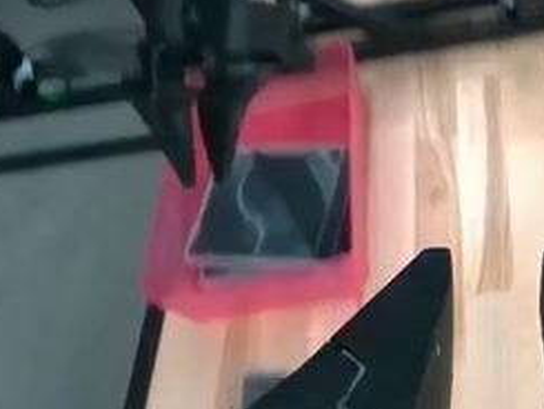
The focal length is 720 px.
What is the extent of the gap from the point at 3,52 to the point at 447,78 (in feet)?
1.647

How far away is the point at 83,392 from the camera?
1718mm

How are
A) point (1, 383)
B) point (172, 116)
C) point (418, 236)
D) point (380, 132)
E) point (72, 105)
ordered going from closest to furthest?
point (172, 116) → point (418, 236) → point (380, 132) → point (72, 105) → point (1, 383)

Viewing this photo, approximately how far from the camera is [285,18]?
0.491 metres

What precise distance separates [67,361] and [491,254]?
4.506ft

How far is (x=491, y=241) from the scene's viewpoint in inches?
23.81

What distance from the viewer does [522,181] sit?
0.622 m

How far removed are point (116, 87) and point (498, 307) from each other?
0.534 meters

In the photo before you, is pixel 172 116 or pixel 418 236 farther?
pixel 418 236

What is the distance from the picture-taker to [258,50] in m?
0.491

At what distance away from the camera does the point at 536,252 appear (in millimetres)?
581

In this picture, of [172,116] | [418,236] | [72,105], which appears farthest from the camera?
[72,105]

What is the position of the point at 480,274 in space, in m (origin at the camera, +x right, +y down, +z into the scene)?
(0.176, 0.060, 0.593)

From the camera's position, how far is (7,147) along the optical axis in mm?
2303

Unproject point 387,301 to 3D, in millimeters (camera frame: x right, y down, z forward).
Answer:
(14, 11, 86)

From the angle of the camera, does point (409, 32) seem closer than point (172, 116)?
No

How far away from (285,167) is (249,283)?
15.4 centimetres

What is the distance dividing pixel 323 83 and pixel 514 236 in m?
0.268

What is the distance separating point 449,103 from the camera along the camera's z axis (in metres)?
0.701

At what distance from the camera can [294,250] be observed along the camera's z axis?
666 mm

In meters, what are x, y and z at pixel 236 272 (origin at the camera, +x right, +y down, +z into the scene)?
(-0.028, 0.060, 0.678)

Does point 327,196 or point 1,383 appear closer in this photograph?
point 327,196

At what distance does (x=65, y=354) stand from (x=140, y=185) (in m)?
0.460
